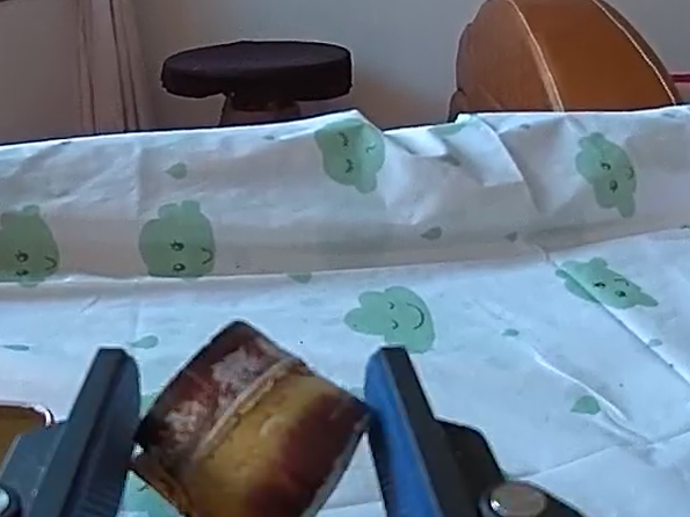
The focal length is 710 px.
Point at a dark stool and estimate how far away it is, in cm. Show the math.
Position in the image: (267, 78)
Edge pixels: (165, 88), (351, 72)
Size in the image = sqrt((351 - 165)^2 + (88 - 72)^2) = 187 px
Real size ≈ 56.1 cm
Distance from the camera = focal length * real size / size in the image = 710 * 56.1 / 187 = 213.0 cm
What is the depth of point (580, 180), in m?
0.42
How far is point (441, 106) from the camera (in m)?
2.48
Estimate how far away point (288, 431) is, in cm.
9.7
